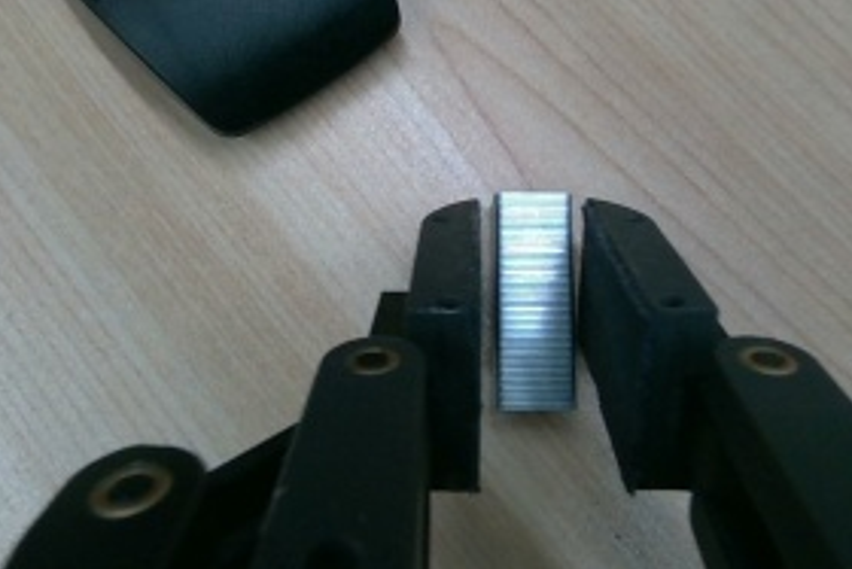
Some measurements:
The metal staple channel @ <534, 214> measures 1.0 cm across.
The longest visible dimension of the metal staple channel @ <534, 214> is 3.1 cm.
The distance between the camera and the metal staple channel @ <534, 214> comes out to 9.5 cm.
